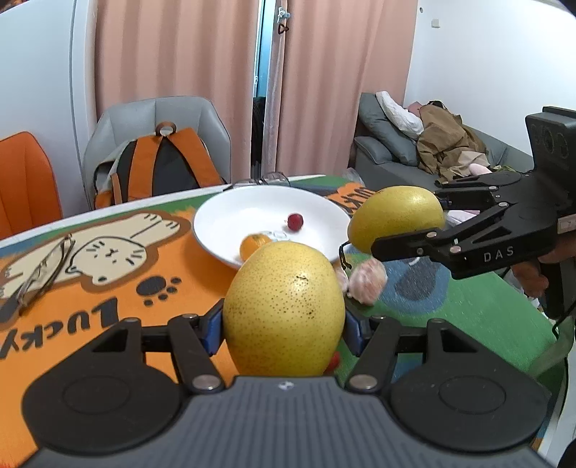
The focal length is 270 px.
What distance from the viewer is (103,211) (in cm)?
40.1

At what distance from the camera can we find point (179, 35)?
1.025 m

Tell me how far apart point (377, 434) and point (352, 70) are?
2153 mm

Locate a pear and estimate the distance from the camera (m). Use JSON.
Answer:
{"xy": [283, 310], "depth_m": 0.104}

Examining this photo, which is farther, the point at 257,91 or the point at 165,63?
the point at 257,91

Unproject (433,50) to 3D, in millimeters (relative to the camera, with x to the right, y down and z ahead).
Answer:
(1429, -1838, 1796)

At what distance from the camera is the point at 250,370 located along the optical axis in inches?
4.26

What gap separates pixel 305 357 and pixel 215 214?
286mm

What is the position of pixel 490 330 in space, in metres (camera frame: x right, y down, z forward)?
(0.257, 0.112, 0.248)

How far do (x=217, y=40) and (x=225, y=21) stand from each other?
0.133 metres

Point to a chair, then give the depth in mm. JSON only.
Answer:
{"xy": [151, 115], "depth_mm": 724}

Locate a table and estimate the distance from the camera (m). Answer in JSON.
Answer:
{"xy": [108, 288], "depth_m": 0.258}

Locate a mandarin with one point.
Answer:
(252,245)

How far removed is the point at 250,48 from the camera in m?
1.219

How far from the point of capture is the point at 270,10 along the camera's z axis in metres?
1.187

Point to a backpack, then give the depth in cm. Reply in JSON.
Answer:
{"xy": [162, 166], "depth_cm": 64.7}

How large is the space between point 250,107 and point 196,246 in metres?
1.354

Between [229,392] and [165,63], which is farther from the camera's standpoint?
[165,63]

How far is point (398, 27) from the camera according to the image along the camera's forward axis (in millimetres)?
1626

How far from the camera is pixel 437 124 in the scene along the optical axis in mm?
1736

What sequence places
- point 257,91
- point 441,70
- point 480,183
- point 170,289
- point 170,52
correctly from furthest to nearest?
point 441,70 → point 257,91 → point 170,52 → point 170,289 → point 480,183

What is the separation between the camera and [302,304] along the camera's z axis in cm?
10.7
